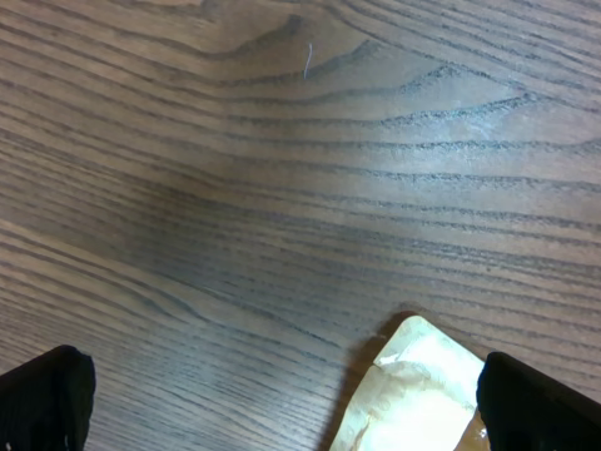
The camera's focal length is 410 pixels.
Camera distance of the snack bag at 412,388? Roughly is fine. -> 7in
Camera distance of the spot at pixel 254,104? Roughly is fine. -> 6in
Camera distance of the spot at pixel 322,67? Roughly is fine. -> 6in
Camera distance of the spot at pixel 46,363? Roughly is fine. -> 3in
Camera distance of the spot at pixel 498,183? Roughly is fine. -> 7in
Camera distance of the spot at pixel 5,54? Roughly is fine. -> 6in
